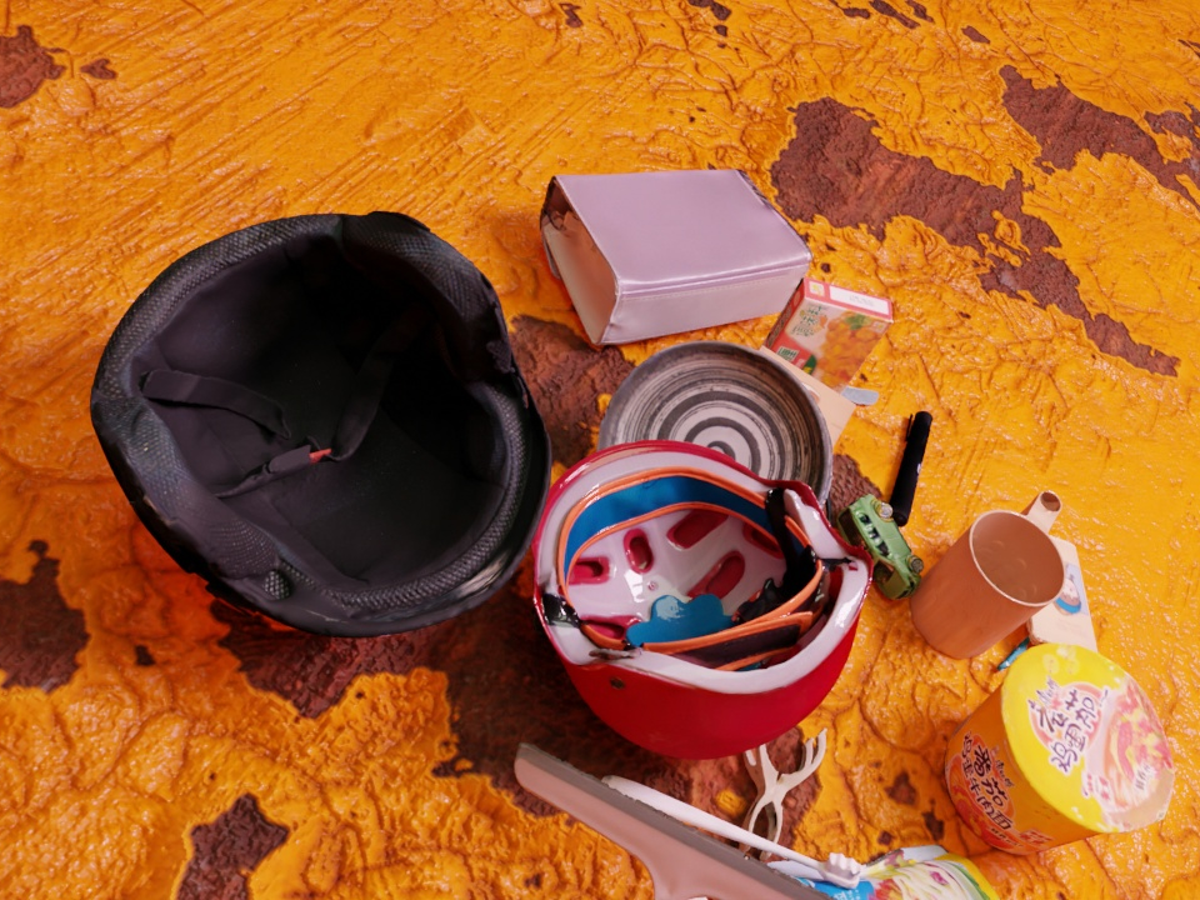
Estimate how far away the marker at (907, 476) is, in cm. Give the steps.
Edge pixels: (923, 410), (896, 525)
Actual span across the view ≈ 10.4 cm
Span in the image = √((923 − 896)² + (525 − 410)²) = 118 px
Focal length ≈ 1150 px
Distance = focal length × actual span ÷ span in the image = 1150 × 10.4 ÷ 118 = 101.4 cm
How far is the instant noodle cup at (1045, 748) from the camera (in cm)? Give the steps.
Edge pixels: (944, 764), (1173, 762)
Actual span across the view ≈ 16.6 cm
Span in the image = √((1173 − 944)² + (764 − 762)²) = 229 px
Distance = focal length × actual span ÷ span in the image = 1150 × 16.6 ÷ 229 = 83.4 cm
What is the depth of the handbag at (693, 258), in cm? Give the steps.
Edge pixels: (548, 261), (810, 251)
Actual span across the view ≈ 23.1 cm
Span in the image = √((810 − 548)² + (261 − 251)²) = 262 px
Distance = focal length × actual span ÷ span in the image = 1150 × 23.1 ÷ 262 = 101.4 cm
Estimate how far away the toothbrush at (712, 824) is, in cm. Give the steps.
Edge pixels: (602, 781), (862, 873)
Actual span across the view ≈ 18.1 cm
Span in the image = √((862 − 602)² + (873 − 781)²) = 276 px
Distance = focal length × actual span ÷ span in the image = 1150 × 18.1 ÷ 276 = 75.4 cm
